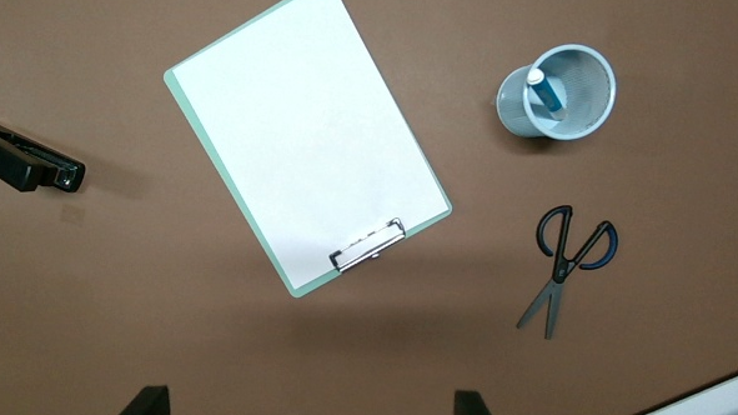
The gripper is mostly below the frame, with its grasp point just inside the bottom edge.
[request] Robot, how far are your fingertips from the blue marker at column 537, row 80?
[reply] 0.393 meters
